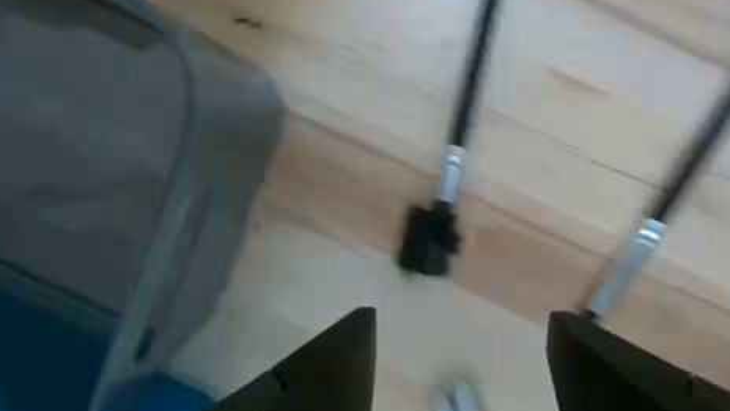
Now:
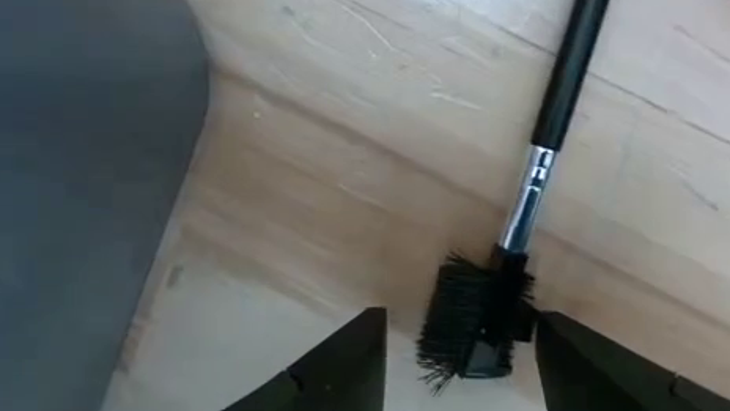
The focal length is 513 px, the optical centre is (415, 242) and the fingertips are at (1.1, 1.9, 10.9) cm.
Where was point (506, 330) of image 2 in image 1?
[443, 247]
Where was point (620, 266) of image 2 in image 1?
[505, 208]
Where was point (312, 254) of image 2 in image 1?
[335, 210]
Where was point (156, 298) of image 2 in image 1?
[246, 244]
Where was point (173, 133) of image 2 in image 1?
[261, 146]
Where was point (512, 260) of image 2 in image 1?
[444, 207]
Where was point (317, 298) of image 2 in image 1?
[338, 235]
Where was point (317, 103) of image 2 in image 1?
[336, 127]
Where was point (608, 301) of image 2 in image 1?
[500, 228]
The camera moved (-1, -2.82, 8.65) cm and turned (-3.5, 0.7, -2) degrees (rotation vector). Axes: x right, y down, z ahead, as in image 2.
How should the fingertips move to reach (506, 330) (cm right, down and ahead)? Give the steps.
In image 1: (443, 247)
Lens distortion: small
With the camera's turn undone = (443, 247) rotated by (3.5, -0.7, 2) degrees = (437, 217)
Disparity in y = 217 - 330 = -113 px
Pixels from centre = 217 - 242 = -25 px
Depth = (focal length * move down - pixels from centre * move ahead) / disparity = (513 * (-2.82) - (-25) * 8.65) / (-113) = (-1446.66 - (-216.25)) / (-113) = -1230.41 / (-113) = 10.9 cm
Right of the camera = (x - centre x) * depth / focal length = (506 - 415) * 10.9 / 513 = 1.9 cm
Down from the camera = (y - centre y) * depth / focal length = (330 - 242) * 10.9 / 513 = 1.9 cm
From the fingertips = (right, down, depth) - fingertips = (1.9, 1.9, 10.9) - (1.1, 1.9, 10.9) = (0.8, 0.0, 0.0) cm
Would closing now pinch that exact spot? yes
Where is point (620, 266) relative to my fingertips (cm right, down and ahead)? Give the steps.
In image 1: (505, 208)
Lens distortion: small
With the camera's turn undone = (505, 208) rotated by (3.5, -0.7, 2) degrees = (501, 180)
Disparity in x = 501 - 620 = -119 px
Pixels from centre = 501 - 415 = 86 px
Depth = (focal length * move right - pixels from centre * move ahead) / disparity = (513 * (-1) - 86 * 8.65) / (-119) = (-513 - 743.9) / (-119) = -1256.9 / (-119) = 10.6 cm
Right of the camera = (x - centre x) * depth / focal length = (620 - 415) * 10.6 / 513 = 4.2 cm
Down from the camera = (y - centre y) * depth / focal length = (266 - 242) * 10.6 / 513 = 0.5 cm
From the fingertips = (right, down, depth) - fingertips = (4.2, 0.5, 10.6) - (1.1, 1.9, 10.9) = (3.1, -1.4, -0.3) cm
Would closing now pinch that exact spot? maybe
